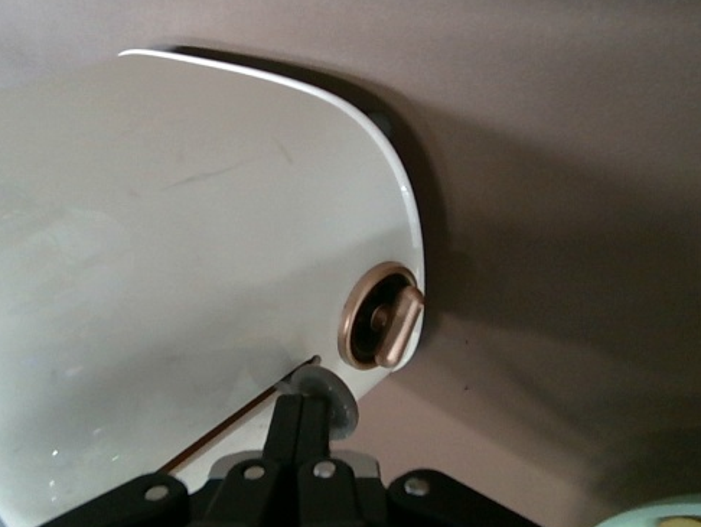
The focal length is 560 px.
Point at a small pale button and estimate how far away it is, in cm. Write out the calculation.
Pixel: (331, 393)
Edges: (296, 369), (354, 428)
Apparent size = √((354 - 296)² + (428 - 369)²) = 83 px
Actual size ≈ 2.3 cm
Depth = focal length × actual size / apparent size = 560 × 2.3 / 83 = 15.5 cm
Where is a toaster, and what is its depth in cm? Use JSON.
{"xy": [136, 295], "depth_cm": 13.8}
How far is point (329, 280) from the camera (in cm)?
17.4
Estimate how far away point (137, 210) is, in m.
0.150
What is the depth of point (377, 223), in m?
0.186
